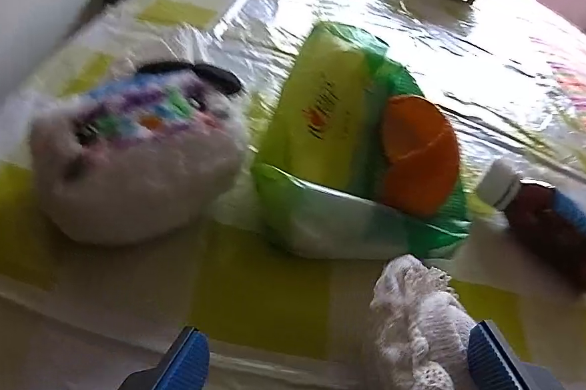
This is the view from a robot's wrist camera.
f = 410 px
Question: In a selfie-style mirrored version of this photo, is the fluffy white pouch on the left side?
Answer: no

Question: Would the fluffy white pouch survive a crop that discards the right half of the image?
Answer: yes

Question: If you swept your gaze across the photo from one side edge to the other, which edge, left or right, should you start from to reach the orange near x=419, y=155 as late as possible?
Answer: left

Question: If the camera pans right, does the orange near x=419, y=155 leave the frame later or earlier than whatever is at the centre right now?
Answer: later

